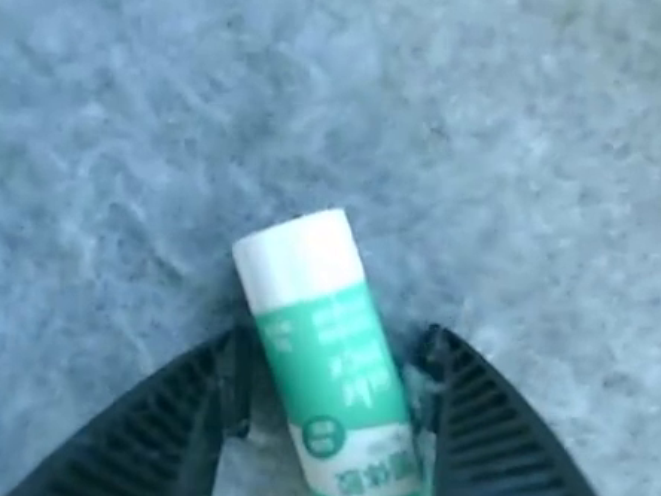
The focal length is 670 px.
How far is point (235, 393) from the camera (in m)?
0.111
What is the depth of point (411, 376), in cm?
11.8
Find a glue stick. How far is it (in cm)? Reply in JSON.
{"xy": [332, 386], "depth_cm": 10.9}
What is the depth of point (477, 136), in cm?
12.9
